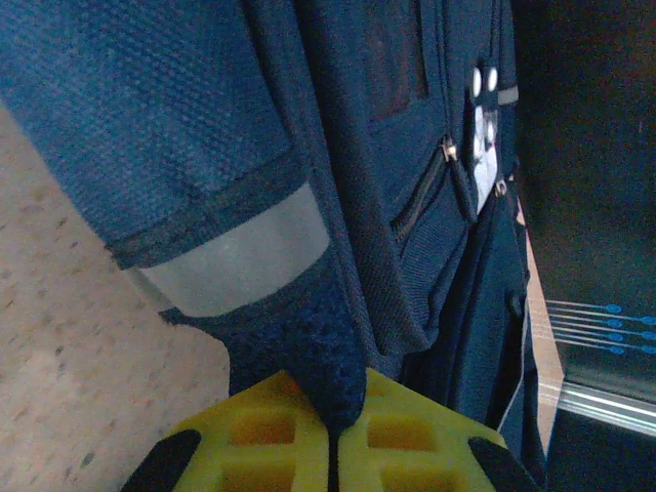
the spot at pixel (204, 395) z-depth (cm): 17
distance from camera to the spot at pixel (44, 330) (cm): 13
sensor-to-spot at pixel (593, 237) distance (cm): 47
the spot at pixel (641, 281) z distance from camera (cm): 48
